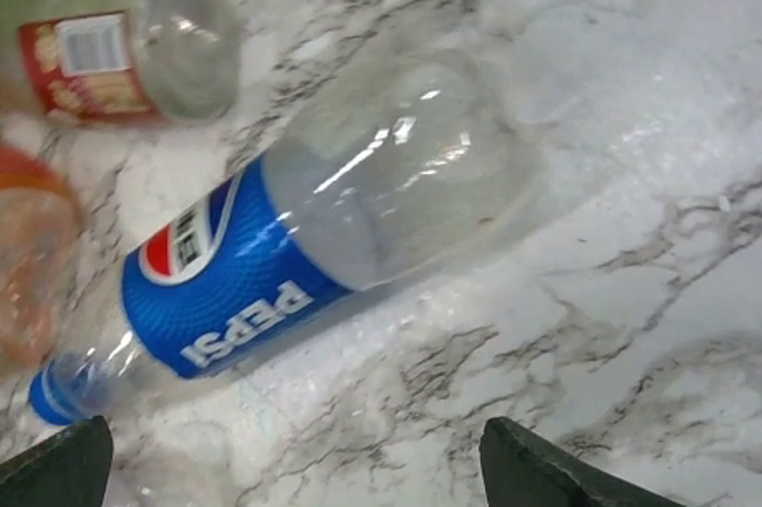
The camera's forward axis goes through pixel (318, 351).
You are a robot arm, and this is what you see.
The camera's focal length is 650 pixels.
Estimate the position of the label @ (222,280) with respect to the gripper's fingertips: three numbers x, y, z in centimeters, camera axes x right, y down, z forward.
[-2.5, -4.2, 5.8]
